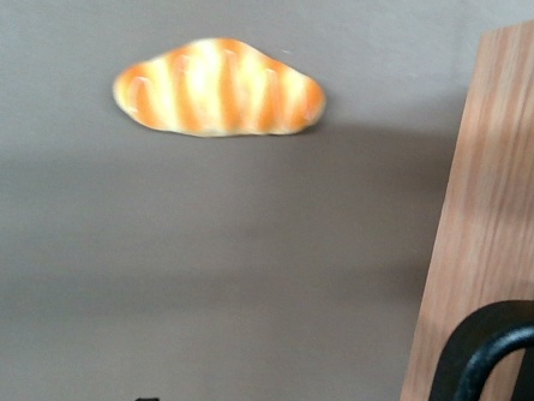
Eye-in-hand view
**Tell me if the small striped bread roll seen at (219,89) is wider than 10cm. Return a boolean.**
False

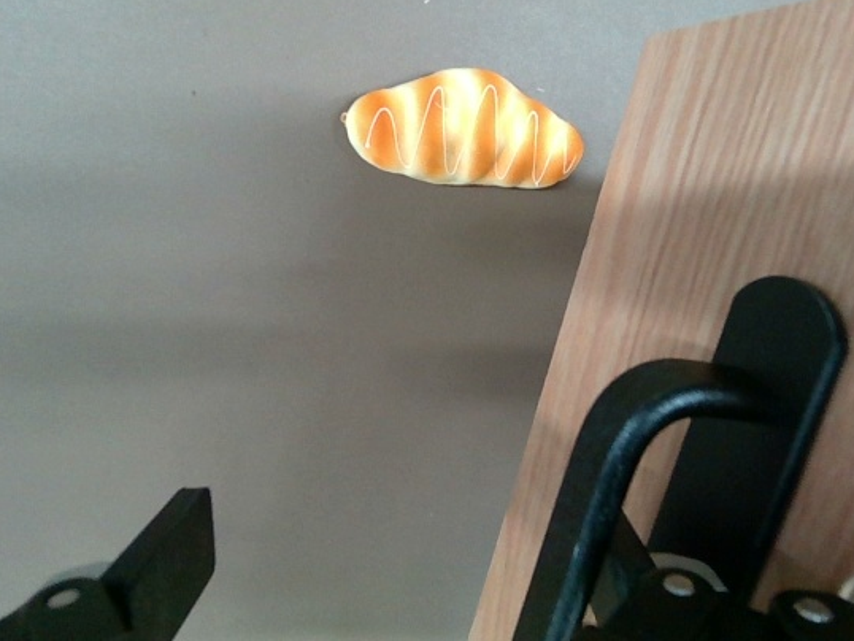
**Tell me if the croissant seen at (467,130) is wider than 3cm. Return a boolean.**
True

